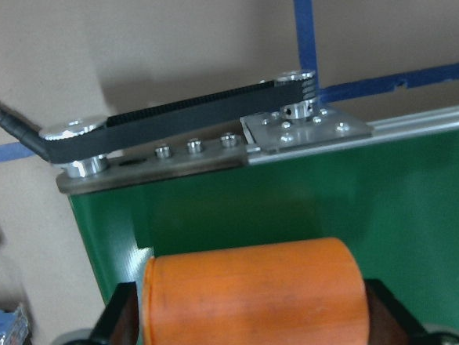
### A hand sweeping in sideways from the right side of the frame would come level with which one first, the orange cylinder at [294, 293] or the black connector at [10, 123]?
the orange cylinder

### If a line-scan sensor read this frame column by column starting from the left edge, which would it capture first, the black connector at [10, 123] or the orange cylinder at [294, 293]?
the black connector

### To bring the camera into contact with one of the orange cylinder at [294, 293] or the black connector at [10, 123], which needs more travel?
the black connector

